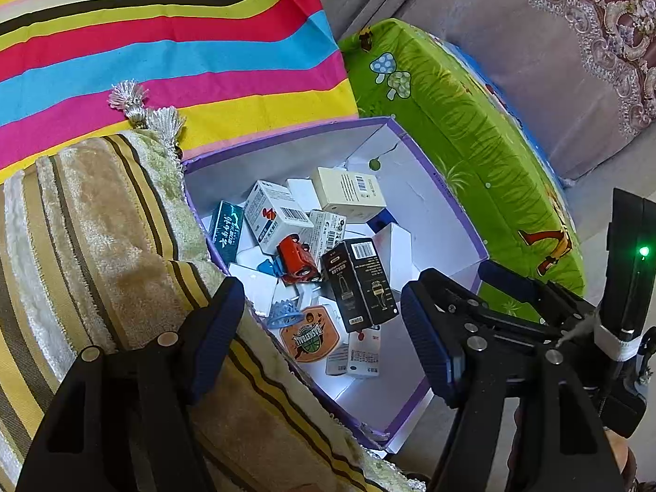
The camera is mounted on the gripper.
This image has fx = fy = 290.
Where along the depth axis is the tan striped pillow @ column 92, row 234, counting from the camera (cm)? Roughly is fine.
8 cm
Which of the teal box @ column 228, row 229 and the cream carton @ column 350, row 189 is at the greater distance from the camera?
the cream carton
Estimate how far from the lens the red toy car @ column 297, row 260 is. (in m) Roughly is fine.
0.25 m
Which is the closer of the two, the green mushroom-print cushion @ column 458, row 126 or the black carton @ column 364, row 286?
the black carton
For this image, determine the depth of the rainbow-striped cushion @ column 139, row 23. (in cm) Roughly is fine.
23 cm
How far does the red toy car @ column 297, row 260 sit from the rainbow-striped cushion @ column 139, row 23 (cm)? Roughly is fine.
32 cm
